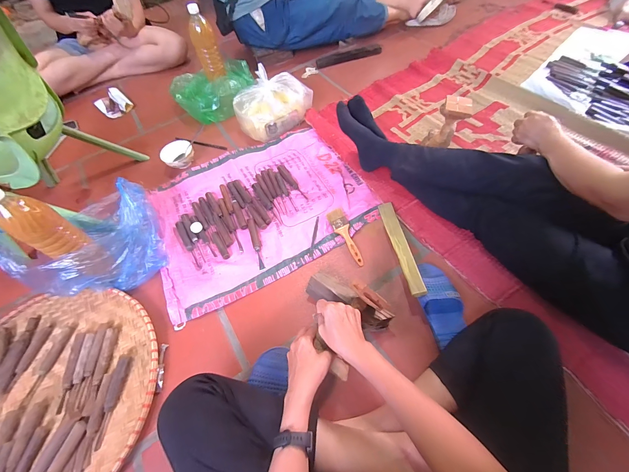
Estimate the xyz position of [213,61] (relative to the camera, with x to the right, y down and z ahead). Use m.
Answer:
(-0.382, -0.658, 1.057)

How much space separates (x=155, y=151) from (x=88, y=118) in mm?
460

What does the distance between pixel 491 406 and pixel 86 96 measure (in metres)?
1.83

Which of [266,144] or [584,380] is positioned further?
[266,144]

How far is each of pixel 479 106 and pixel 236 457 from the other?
1214 mm

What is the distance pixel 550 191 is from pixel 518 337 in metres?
0.32

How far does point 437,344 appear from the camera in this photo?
594 millimetres

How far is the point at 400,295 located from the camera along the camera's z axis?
0.67 meters

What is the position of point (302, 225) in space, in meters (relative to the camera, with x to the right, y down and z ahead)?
(-0.036, -0.030, 0.802)

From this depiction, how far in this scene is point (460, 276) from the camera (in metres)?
0.68

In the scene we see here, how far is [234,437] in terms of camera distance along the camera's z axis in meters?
0.42

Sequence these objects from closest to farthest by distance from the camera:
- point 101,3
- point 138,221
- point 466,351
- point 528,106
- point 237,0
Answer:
point 466,351
point 138,221
point 528,106
point 237,0
point 101,3

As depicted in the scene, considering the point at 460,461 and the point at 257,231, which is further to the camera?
the point at 257,231

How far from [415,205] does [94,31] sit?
60.55 inches

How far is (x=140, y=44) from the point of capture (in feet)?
4.39

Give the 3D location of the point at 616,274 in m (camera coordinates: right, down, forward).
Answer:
(0.558, 0.071, 0.516)

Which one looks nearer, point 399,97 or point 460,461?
point 460,461

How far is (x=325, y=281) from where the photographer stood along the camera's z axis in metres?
0.64

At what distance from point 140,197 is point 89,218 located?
0.453 ft

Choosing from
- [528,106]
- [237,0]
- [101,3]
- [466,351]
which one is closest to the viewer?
[466,351]

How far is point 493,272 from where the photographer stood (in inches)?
26.57

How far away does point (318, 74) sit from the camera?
117.4 centimetres

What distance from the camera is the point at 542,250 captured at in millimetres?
586
